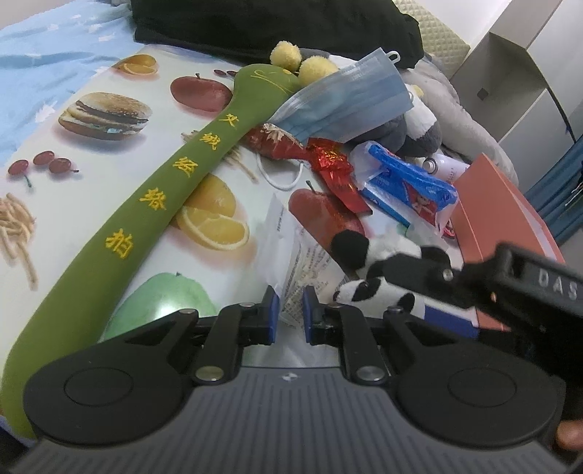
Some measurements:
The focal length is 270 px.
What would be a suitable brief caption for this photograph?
Robotic gripper above a cluttered, food-printed surface
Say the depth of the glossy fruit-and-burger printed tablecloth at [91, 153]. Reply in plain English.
The z-distance from the camera to the glossy fruit-and-burger printed tablecloth at [91, 153] is 6.8 inches.
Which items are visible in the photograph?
A black gripper, a green strap with yellow characters, a pale blue mask, a blue packet, a red packet, plush items and a red box are visible on or around a printed sheet.
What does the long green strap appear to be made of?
Woven fabric
